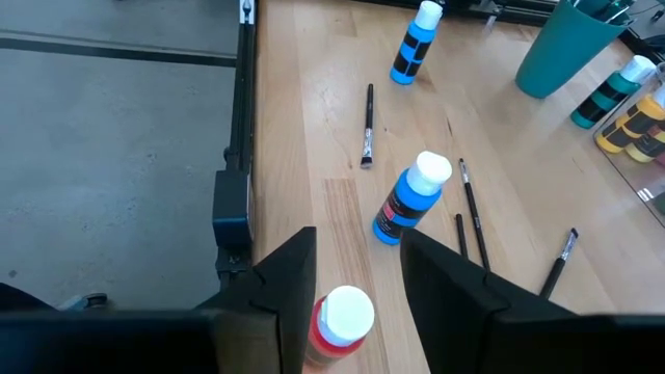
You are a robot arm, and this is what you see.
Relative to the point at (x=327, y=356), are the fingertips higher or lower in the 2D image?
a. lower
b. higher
b

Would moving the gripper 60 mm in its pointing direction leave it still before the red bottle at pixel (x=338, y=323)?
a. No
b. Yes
a

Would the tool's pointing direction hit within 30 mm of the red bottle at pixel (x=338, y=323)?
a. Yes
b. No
b

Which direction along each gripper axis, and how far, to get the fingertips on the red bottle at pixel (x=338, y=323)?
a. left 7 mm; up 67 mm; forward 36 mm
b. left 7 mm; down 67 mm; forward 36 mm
b

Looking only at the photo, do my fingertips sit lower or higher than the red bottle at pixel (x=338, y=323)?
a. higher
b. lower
a

